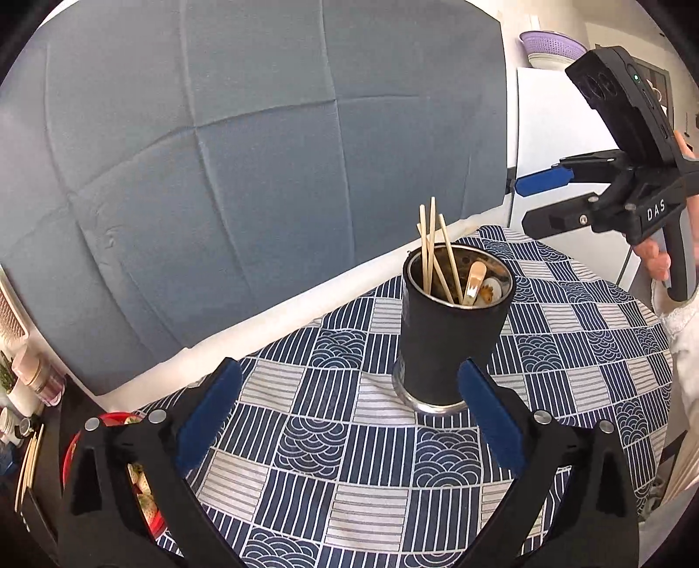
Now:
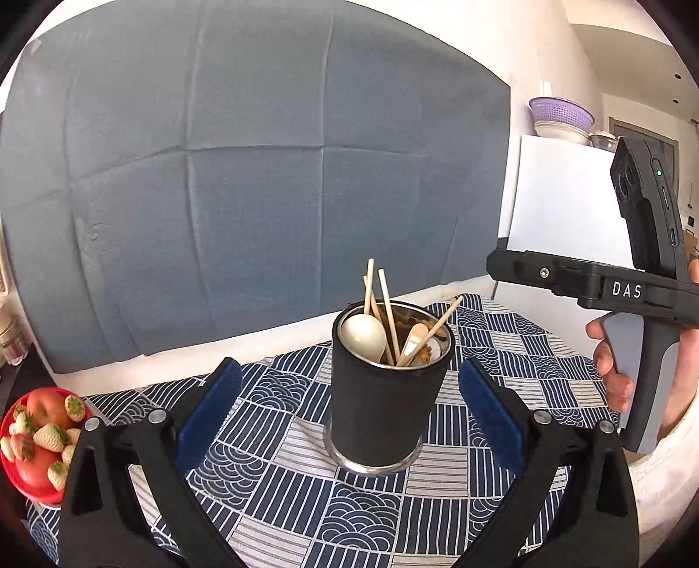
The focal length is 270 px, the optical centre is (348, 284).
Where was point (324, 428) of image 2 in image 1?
[393, 377]
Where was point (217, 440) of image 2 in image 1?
[291, 415]
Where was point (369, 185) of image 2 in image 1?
[385, 131]
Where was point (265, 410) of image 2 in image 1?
[331, 372]
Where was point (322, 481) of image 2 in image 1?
[404, 429]
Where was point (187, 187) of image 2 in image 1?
[202, 165]
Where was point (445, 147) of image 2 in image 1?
[449, 86]
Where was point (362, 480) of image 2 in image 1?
[440, 421]
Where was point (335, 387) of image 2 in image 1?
[407, 334]
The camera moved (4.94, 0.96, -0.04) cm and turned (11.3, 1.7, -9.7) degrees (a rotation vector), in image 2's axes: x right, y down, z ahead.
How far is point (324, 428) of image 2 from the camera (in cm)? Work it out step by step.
Same point in image 1: (393, 377)
Lens distortion: too large to triangulate
Depth ≈ 29.1 cm
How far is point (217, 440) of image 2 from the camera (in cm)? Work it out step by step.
Same point in image 1: (291, 415)
Lens distortion: too large to triangulate
Depth ≈ 25.4 cm
